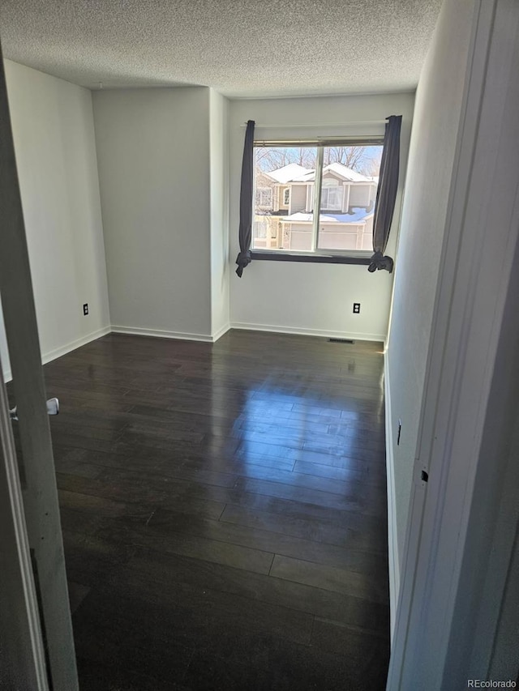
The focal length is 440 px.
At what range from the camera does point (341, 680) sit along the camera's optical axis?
1.37 m

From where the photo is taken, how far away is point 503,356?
76 cm

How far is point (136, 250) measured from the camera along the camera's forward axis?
4781mm

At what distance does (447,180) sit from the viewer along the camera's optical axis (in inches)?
57.9

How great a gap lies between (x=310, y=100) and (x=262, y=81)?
0.74m

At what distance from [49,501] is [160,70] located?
3782 millimetres

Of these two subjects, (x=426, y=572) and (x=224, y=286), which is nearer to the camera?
(x=426, y=572)

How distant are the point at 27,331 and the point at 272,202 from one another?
447 cm

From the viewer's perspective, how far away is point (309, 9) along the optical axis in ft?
7.87

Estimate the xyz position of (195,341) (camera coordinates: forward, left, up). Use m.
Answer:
(4.85, 0.71, 0.05)

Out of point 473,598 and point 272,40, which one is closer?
point 473,598

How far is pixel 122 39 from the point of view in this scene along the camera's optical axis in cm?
292

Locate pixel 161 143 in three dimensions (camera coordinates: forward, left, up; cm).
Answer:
(439, 98, 203)

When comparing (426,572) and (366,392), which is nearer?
(426,572)

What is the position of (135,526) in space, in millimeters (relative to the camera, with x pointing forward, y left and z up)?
(2010, 569, -833)

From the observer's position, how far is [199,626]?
5.05 ft

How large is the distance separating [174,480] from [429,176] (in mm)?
2023

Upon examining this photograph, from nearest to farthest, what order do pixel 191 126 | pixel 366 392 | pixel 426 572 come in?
pixel 426 572 → pixel 366 392 → pixel 191 126

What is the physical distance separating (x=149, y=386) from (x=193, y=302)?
4.77ft

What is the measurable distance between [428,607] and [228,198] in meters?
4.56

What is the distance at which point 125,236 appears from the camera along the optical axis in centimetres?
476

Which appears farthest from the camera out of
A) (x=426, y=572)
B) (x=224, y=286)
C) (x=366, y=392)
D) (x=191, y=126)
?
(x=224, y=286)

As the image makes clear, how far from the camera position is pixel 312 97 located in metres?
4.38
